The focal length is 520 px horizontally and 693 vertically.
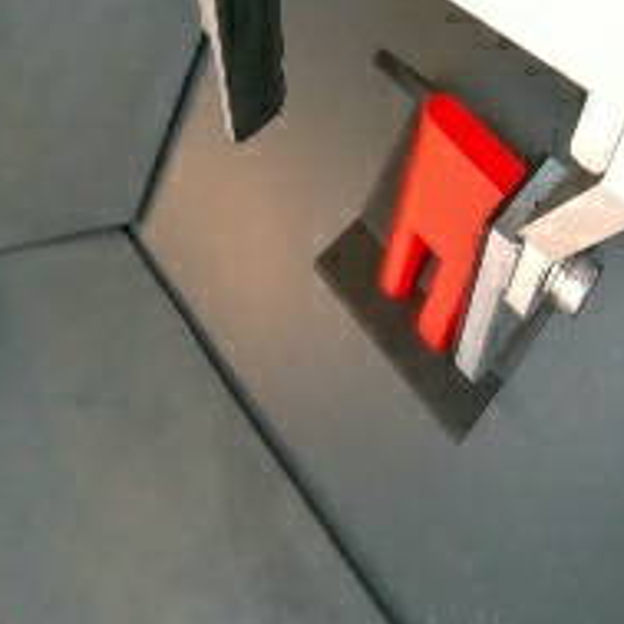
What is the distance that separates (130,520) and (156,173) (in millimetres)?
212

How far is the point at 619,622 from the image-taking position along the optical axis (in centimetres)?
27.9

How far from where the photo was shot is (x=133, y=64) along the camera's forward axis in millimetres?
399

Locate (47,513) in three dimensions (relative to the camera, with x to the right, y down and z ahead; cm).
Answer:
(-19.1, 11.0, 37.8)

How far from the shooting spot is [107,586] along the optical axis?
0.360m

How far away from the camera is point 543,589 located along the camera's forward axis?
0.300 metres

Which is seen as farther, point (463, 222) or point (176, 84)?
point (176, 84)

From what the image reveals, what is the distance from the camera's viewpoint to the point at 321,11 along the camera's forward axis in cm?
34.5

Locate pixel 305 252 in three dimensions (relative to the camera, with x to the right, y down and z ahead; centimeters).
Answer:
(-0.4, -3.2, 36.9)

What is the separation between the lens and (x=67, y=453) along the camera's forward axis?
39.2 centimetres

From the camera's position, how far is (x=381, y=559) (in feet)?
1.173

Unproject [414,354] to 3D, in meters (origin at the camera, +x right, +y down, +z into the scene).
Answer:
(0.060, 0.019, 0.300)

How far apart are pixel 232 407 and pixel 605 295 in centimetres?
26.4

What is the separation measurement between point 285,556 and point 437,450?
0.401ft

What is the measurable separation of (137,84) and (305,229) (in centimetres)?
16.4

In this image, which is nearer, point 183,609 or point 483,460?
point 483,460

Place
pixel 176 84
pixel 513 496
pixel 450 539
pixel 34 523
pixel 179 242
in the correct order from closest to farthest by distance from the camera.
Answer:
pixel 513 496 → pixel 450 539 → pixel 34 523 → pixel 176 84 → pixel 179 242

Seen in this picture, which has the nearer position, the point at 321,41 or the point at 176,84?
the point at 321,41

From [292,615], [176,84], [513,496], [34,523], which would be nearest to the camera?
[513,496]

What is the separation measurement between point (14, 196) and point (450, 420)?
38.0cm

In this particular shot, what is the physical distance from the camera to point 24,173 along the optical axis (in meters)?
0.431

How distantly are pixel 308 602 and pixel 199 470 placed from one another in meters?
0.107

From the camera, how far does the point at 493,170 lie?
0.221 m
